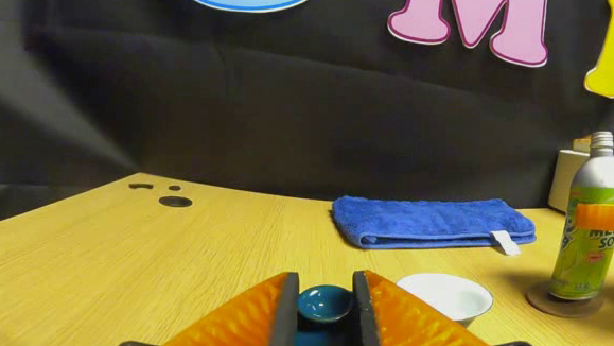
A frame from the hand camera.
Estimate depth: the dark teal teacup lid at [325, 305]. 13.0 centimetres.
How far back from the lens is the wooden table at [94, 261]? 27.9 centimetres.
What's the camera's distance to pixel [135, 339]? 19.0 centimetres.
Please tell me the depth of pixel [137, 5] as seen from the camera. 46.3 centimetres.
